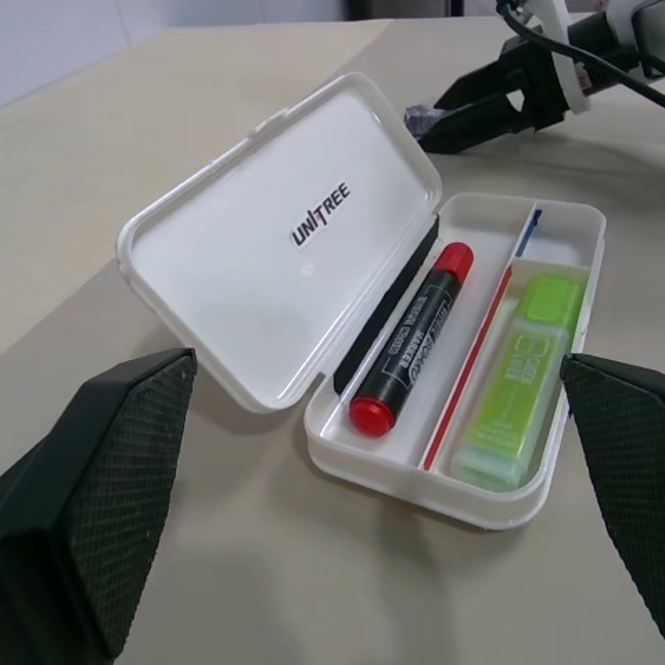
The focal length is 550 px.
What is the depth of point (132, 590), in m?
0.07
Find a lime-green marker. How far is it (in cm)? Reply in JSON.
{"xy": [518, 376], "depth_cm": 20.6}
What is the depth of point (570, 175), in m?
0.34
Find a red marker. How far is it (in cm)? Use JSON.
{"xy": [413, 340], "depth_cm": 22.8}
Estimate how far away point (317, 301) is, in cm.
22.7
